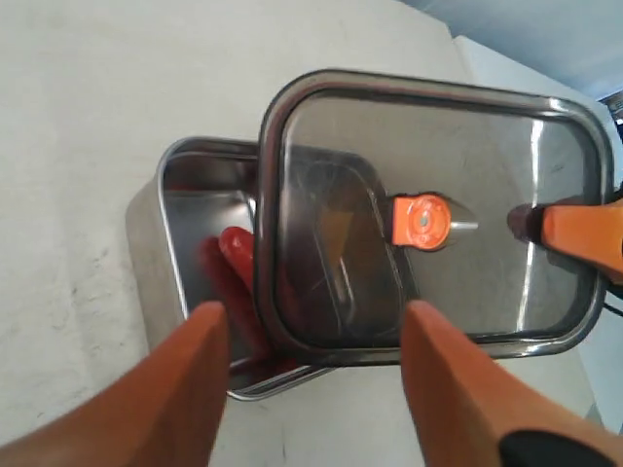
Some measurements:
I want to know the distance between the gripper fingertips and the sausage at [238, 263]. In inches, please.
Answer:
8.3 in.
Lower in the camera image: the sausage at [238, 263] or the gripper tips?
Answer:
The gripper tips.
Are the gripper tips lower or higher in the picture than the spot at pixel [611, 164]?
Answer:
Lower.
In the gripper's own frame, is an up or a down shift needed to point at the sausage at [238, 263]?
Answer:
Down.
